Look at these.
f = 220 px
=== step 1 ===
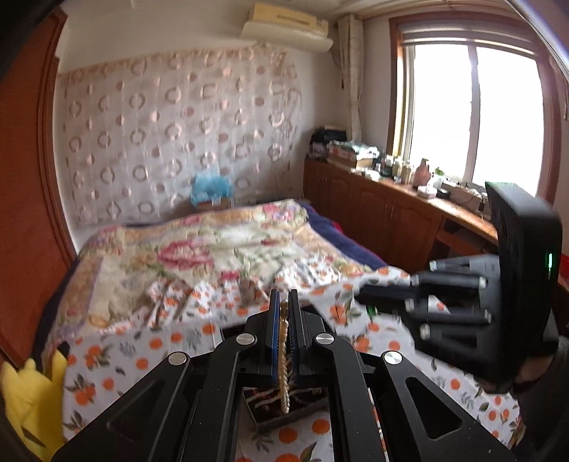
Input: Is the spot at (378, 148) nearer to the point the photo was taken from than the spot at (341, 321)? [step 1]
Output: No.
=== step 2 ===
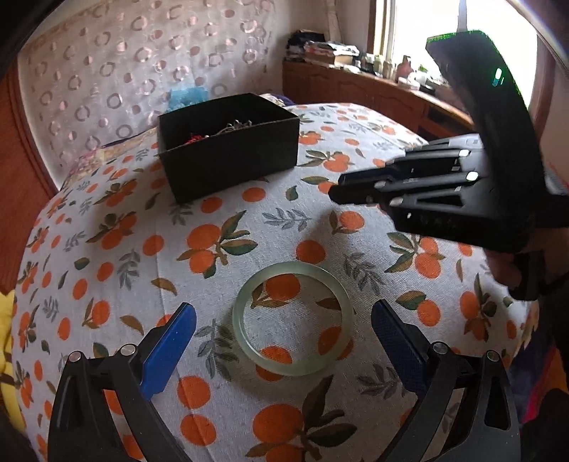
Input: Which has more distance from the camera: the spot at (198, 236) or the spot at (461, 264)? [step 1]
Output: The spot at (198, 236).
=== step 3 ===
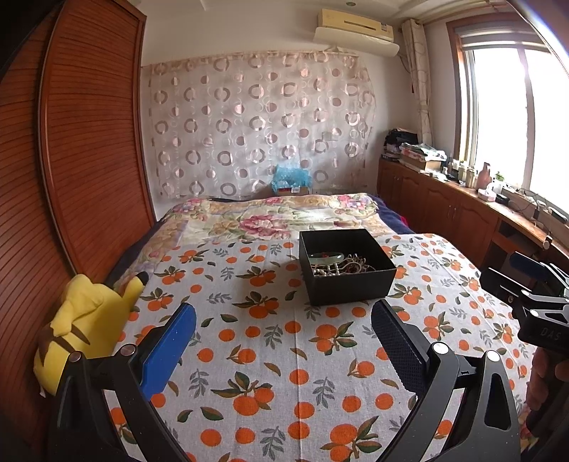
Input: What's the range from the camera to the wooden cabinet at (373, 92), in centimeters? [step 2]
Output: 110.2 centimetres.
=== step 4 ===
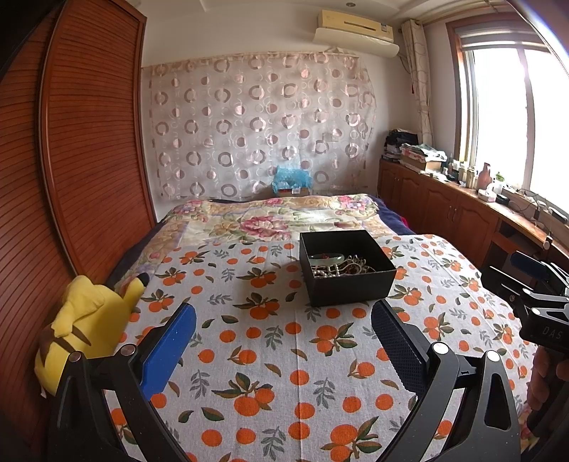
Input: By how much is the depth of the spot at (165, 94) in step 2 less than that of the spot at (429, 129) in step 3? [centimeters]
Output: 22.8 centimetres.
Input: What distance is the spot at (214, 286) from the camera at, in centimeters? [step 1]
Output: 77.2 centimetres.
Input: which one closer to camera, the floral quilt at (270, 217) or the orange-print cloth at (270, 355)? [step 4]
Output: The orange-print cloth.
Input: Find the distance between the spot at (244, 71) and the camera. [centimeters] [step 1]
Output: 148.4 centimetres.
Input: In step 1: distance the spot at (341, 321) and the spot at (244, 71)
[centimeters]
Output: 204.7 centimetres.
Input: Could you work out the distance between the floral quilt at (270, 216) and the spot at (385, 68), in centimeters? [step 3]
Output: 207.3 centimetres.
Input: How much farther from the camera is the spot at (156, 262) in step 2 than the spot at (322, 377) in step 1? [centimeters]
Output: 8.2 centimetres.
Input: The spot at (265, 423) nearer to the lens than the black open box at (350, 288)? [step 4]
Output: Yes.
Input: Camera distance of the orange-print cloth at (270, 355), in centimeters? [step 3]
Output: 23.7 centimetres.
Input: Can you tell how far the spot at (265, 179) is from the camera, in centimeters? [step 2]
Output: 20.7 centimetres.
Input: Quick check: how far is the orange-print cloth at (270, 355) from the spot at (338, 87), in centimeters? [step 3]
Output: 226.5 centimetres.
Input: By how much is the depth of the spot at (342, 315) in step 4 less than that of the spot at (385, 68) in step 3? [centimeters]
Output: 129.9 centimetres.
